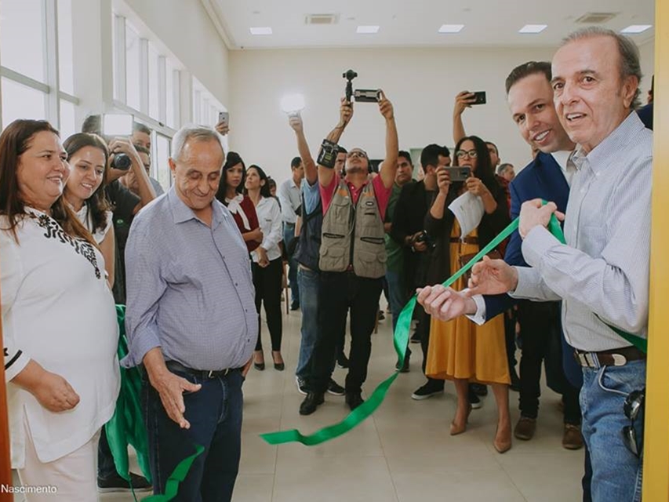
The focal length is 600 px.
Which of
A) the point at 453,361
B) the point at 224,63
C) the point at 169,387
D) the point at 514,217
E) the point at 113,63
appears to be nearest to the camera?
the point at 169,387

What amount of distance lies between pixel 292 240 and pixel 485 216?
215 cm

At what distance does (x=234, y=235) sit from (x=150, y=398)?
0.61m

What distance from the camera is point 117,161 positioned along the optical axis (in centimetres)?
326

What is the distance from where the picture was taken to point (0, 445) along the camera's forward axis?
112 cm

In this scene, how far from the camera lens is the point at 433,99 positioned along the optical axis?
13463 mm

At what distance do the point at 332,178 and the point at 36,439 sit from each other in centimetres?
272

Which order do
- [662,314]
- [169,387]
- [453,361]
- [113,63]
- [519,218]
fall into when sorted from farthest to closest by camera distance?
[113,63] → [453,361] → [169,387] → [519,218] → [662,314]

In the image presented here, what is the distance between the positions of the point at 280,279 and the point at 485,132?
994 cm

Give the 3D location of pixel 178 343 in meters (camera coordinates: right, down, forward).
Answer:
(-0.49, 0.29, 1.87)

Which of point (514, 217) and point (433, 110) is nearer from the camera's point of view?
point (514, 217)

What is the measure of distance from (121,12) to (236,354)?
5.47 metres

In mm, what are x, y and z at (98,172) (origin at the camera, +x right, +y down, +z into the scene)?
(-1112, -368, 2780)

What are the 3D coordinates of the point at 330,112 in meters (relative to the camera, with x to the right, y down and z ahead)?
(-0.09, -3.11, 13.38)

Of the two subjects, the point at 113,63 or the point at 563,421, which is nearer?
the point at 563,421

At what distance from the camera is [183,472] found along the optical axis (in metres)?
1.79

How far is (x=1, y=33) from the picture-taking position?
3808 millimetres

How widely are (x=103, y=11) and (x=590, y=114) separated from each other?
507 centimetres

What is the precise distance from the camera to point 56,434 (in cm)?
157

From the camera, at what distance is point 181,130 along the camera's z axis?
2019 mm

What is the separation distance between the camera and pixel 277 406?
407 cm

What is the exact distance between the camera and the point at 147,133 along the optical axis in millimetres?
4088

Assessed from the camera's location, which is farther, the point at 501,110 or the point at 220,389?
the point at 501,110
